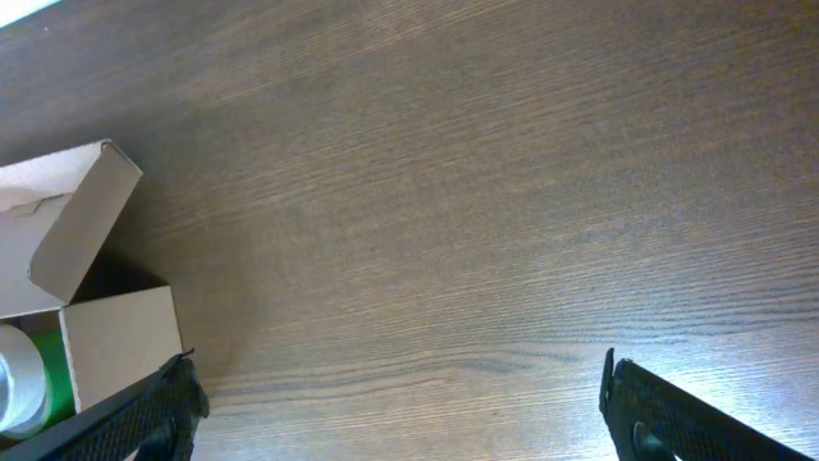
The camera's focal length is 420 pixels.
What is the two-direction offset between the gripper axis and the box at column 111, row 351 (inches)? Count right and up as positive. -8.8, -5.6
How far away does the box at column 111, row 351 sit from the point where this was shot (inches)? 12.2
